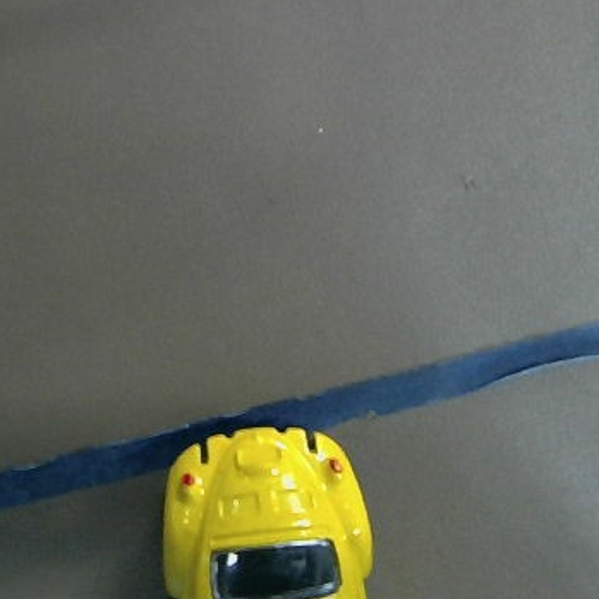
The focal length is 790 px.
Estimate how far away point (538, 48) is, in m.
0.185
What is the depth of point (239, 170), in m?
0.186
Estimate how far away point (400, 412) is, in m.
0.194
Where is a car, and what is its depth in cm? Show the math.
Pixel: (266, 532)
Edge pixels: (163, 535), (371, 535)
Apparent span = 371 - 163 = 208 px
Real span ~ 4.5 cm
Depth = focal length * real span / apparent span = 790 * 4.5 / 208 = 17.1 cm
